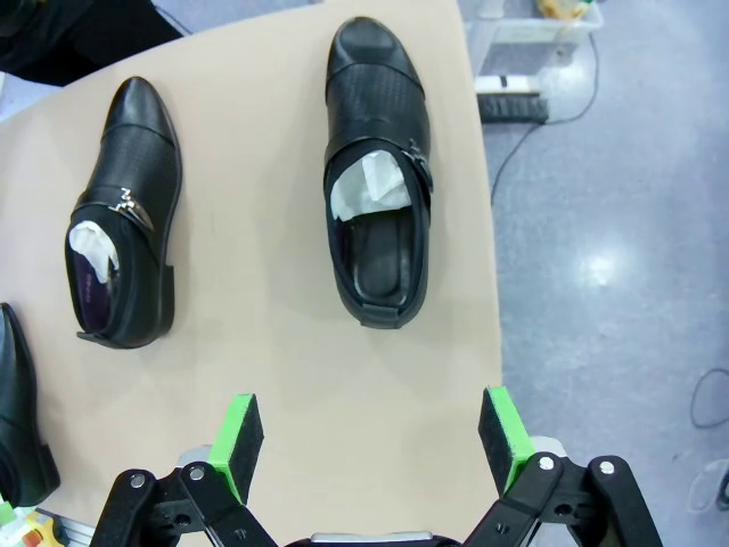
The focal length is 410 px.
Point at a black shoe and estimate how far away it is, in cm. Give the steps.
Pixel: (376, 96)
Edges: (325, 172), (428, 172)
Apparent size = 428 − 325 = 103 px
Physical size ≈ 7.3 cm
Depth = focal length × physical size ÷ apparent size = 410 × 7.3 ÷ 103 = 29.1 cm
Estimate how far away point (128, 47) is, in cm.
56.7
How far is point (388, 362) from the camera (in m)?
0.366
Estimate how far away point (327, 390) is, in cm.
37.3
